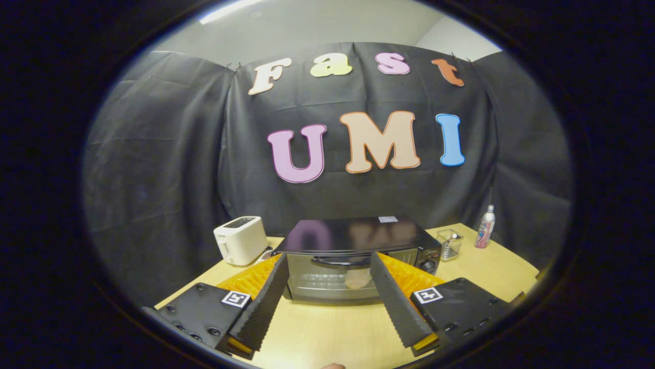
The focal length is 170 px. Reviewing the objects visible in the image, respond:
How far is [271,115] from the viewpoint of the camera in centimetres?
74.9

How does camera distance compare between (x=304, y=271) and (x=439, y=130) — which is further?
(x=439, y=130)

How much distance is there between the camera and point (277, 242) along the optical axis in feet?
2.429

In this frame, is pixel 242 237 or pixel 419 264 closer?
pixel 419 264

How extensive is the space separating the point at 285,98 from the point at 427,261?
948mm

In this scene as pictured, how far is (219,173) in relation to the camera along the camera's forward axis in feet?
2.641

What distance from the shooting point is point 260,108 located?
75.1cm

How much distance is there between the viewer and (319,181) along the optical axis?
766mm

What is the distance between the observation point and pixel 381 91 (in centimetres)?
66.1

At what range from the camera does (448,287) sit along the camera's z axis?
6.0 cm

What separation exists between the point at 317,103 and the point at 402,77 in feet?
1.649

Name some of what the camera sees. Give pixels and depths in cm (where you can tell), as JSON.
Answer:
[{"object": "wooden table", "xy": [327, 333]}, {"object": "white pop-up toaster", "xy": [240, 240], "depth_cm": 48.7}, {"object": "slim bottle", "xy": [485, 226]}, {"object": "dark handle", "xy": [340, 260], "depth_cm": 26.7}, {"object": "black toaster oven", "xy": [357, 241], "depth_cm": 32.5}, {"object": "small clear container", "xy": [451, 244]}]

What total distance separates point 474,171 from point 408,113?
509 mm

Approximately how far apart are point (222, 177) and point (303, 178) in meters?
0.491

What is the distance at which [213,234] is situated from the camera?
736 millimetres

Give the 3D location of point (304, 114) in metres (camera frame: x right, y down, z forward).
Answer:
(-0.129, -0.428, 0.726)

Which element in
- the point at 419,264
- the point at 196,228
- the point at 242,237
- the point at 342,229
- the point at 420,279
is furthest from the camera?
the point at 196,228

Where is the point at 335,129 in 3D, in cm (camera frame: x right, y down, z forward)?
(2.1, -32.1, 72.0)
